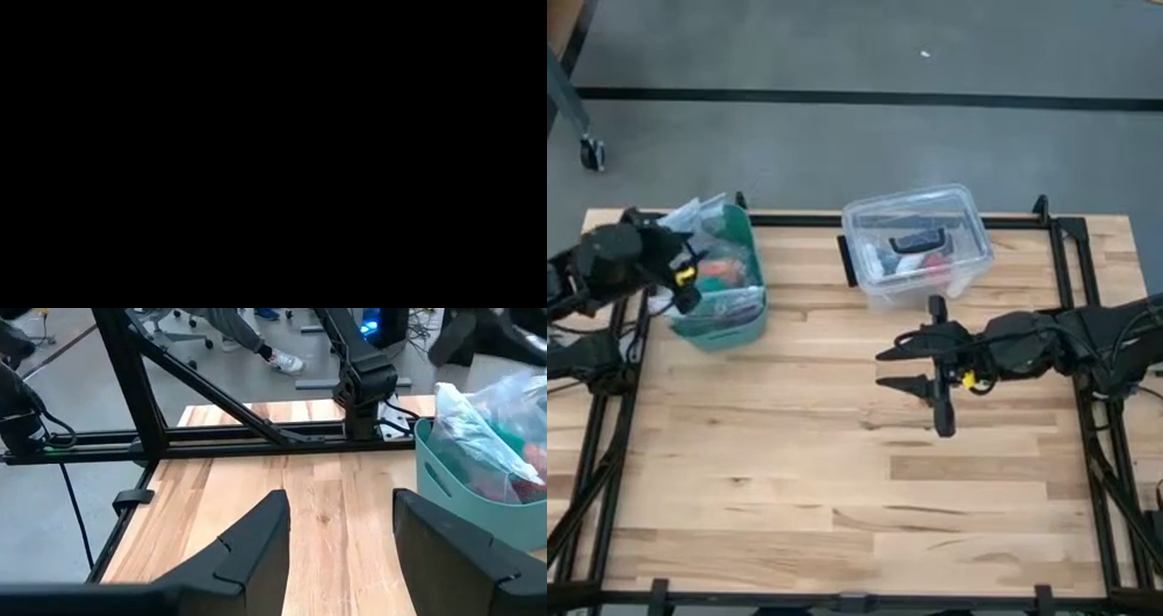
Q: Would the spot at (x=79, y=575) be more than 0.6 metres from the camera in this shot?
A. No
B. Yes
A: B. Yes
Q: How much distance separates the camera from the spot at (x=412, y=344)?
A. 2.81 metres
B. 1.55 metres
A: A. 2.81 metres
Q: Estimate depth: the spot at (x=464, y=409).
A. 0.06 metres
B. 0.12 metres
C. 0.23 metres
D. 0.44 metres
A: D. 0.44 metres
Q: Could you estimate how far the spot at (x=280, y=361) is from the camera?
A. 1.12 metres
B. 1.72 metres
C. 2.63 metres
D. 4.03 metres
A: C. 2.63 metres
Q: Which of the two, the spot at (x=195, y=355) or the spot at (x=15, y=557), is further from the camera?
A. the spot at (x=15, y=557)
B. the spot at (x=195, y=355)
A: B. the spot at (x=195, y=355)
